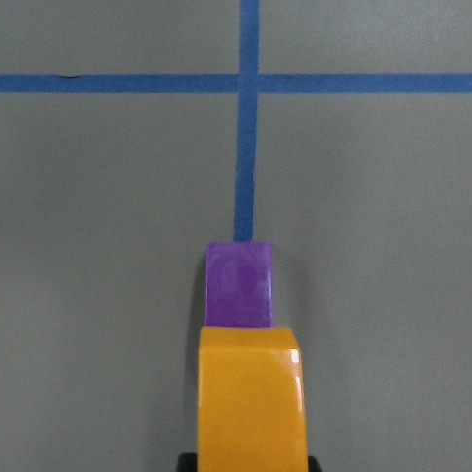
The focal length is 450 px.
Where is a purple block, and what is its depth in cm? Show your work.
Location: (239, 267)
Edge pixels: (206, 285), (270, 285)
Span in the image = 270 - 206 = 64 px
Physical span ≈ 2.9 cm
Depth = focal length · physical span / span in the image = 450 · 2.9 / 64 = 20.4 cm
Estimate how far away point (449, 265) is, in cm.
22.3
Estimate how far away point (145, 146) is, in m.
0.236
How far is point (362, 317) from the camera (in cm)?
22.7
